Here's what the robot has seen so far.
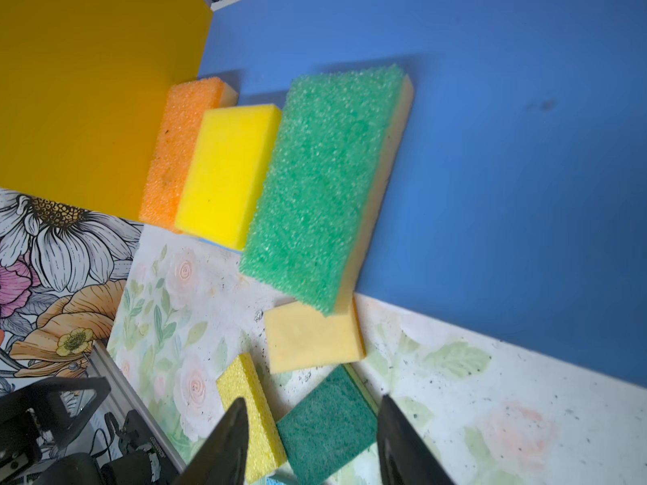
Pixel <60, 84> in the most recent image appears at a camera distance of 18.3 centimeters.
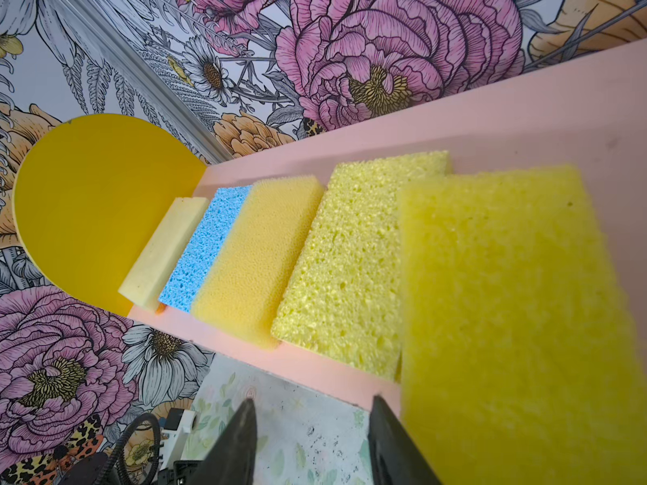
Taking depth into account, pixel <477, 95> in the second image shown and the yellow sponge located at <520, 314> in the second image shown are 15.3 centimeters apart.
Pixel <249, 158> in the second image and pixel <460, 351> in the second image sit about 28.6 centimeters from each other.
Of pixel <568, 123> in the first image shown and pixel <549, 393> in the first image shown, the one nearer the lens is pixel <568, 123> in the first image shown.
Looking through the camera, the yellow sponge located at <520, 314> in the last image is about 9.2 centimeters away.
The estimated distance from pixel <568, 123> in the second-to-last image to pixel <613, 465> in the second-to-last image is 22.5 centimeters.
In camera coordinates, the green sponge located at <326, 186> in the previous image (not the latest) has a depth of 14.0 centimeters.
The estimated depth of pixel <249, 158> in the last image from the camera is 31.4 centimeters.
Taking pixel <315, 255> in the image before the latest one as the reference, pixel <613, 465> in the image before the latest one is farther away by 4.9 centimeters.
